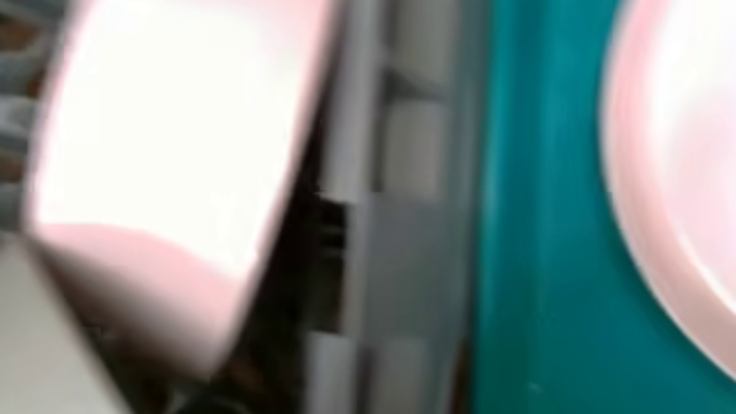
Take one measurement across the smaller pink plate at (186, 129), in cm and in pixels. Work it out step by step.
Actual size ≈ 5.5 cm
Edges: (46, 85), (300, 167)
Size in pixels = sqrt((300 - 46)^2 + (167 - 85)^2) = 267 px
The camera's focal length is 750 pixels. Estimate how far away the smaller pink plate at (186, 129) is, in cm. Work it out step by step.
Depth = focal length * actual size / size in pixels = 750 * 5.5 / 267 = 15.4 cm
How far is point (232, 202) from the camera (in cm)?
14.5
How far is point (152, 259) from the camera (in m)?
0.15
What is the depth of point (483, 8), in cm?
22.6
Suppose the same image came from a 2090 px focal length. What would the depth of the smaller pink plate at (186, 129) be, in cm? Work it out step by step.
Depth = focal length * actual size / size in pixels = 2090 * 5.5 / 267 = 43.1 cm
